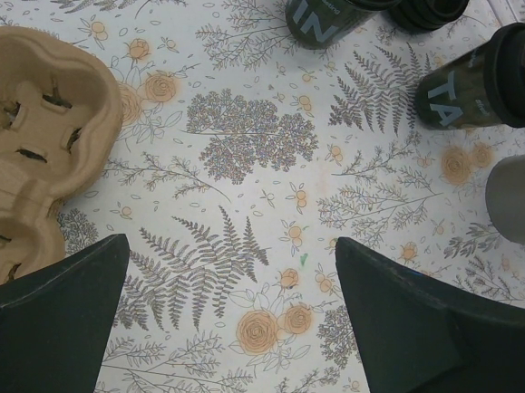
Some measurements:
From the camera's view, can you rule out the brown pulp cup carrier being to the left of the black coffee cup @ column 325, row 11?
No.

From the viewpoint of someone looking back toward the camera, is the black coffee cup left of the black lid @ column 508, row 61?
No.

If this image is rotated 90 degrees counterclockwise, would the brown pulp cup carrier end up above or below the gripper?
Below.

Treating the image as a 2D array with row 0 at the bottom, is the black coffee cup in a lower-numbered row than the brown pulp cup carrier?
No.

